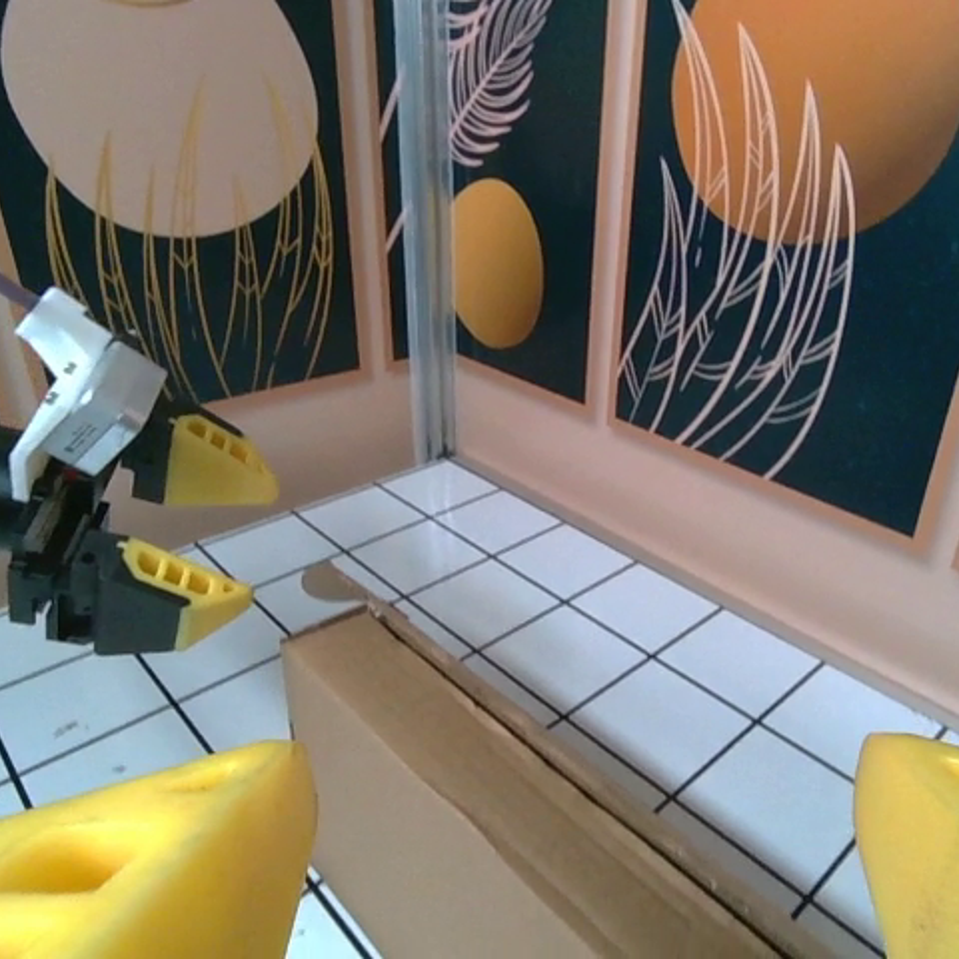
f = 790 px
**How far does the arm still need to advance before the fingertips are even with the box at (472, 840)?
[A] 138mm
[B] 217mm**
[A]

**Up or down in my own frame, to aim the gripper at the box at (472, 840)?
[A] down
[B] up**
[A]

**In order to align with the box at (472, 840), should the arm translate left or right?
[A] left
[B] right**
[A]

